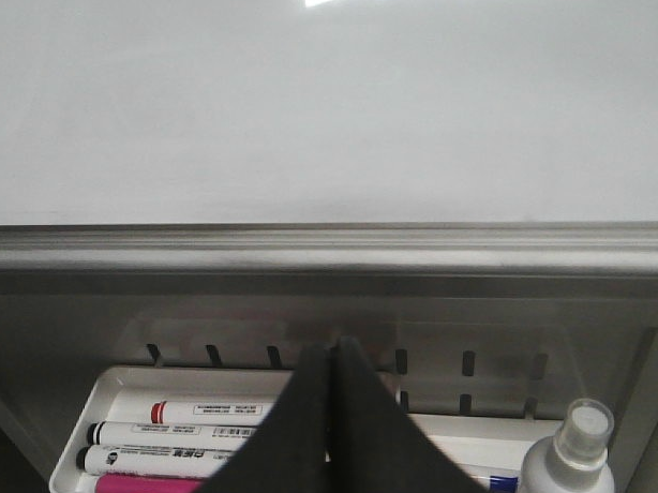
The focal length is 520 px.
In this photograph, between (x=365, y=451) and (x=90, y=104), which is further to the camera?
(x=90, y=104)

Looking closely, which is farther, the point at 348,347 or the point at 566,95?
the point at 566,95

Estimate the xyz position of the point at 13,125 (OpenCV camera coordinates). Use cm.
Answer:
(-14.5, -5.5, 24.4)

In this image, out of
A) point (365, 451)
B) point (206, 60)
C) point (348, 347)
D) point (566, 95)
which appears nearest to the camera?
point (365, 451)

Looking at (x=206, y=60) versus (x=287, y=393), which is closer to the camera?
(x=287, y=393)

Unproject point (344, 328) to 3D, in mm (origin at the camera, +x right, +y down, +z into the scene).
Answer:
(9, 47, 302)

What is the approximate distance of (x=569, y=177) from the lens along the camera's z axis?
211mm

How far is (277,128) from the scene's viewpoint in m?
0.227

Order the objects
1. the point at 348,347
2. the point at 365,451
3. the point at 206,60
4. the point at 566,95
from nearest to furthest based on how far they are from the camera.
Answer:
the point at 365,451
the point at 348,347
the point at 566,95
the point at 206,60

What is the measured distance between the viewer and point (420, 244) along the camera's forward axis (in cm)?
21.8

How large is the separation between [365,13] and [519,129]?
8.1 cm

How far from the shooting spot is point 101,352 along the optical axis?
345 millimetres

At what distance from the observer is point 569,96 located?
21.0 centimetres

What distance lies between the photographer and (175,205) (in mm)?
235

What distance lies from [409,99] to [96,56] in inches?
5.59

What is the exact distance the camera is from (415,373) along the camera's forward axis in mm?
333

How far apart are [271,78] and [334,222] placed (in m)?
0.068

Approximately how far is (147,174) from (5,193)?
0.068 meters

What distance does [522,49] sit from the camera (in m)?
0.213

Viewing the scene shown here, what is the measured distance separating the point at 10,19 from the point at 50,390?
0.255 meters

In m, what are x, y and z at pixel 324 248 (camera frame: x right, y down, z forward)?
(-0.002, 0.001, 0.225)

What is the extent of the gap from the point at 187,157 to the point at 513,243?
0.475ft

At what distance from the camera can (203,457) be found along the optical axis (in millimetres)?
312
